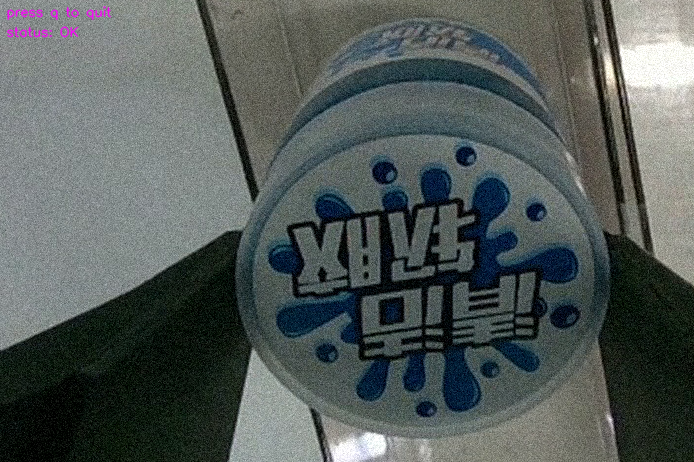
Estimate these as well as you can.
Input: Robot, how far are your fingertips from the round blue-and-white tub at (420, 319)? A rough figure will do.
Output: 3 centimetres
